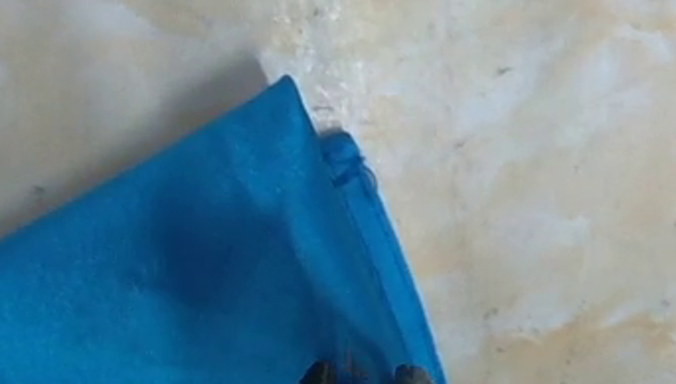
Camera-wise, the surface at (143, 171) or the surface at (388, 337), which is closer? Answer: surface at (143, 171)
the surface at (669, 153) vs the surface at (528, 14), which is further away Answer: surface at (669, 153)
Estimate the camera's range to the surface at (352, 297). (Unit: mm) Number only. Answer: 155
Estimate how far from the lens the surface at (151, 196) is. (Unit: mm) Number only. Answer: 138
